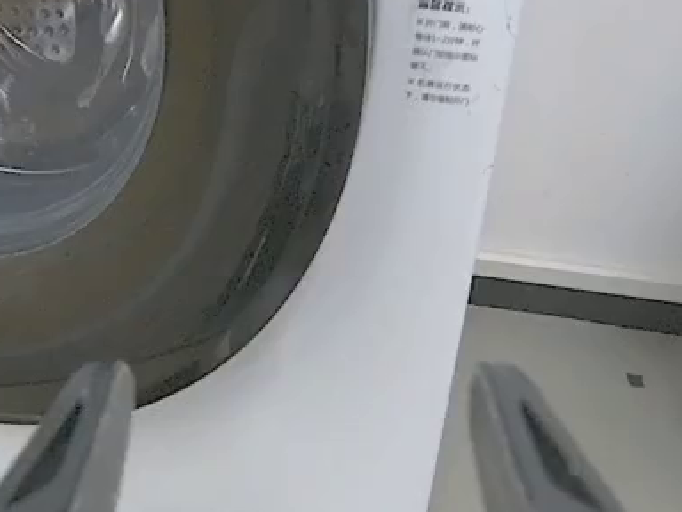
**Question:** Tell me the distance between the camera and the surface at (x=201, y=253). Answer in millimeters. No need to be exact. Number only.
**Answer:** 430

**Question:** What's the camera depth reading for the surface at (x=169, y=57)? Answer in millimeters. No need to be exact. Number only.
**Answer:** 395

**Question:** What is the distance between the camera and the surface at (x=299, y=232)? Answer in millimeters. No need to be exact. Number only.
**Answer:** 403

